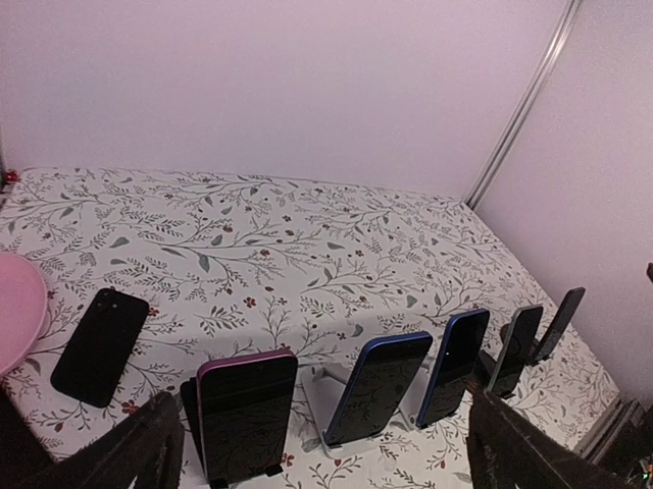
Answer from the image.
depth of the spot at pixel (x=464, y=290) 625 mm
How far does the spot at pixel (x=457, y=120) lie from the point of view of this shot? 795 mm
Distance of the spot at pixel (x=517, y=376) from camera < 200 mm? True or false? false
